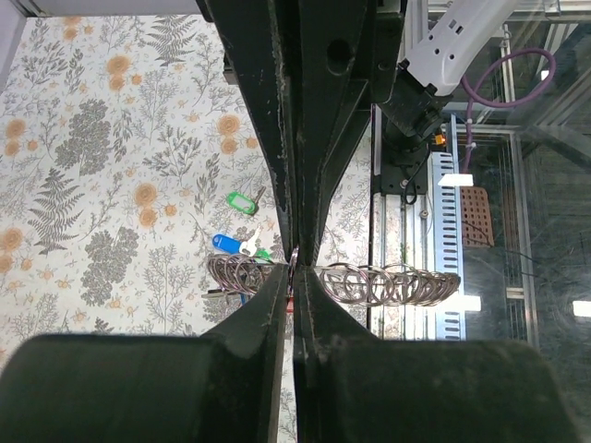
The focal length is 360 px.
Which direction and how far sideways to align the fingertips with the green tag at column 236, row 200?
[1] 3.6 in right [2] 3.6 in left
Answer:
2
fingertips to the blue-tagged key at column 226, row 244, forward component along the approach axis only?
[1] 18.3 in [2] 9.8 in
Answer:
2
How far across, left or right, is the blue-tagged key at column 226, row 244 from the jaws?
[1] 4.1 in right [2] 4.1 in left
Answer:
2
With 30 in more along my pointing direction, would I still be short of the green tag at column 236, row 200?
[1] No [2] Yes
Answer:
1
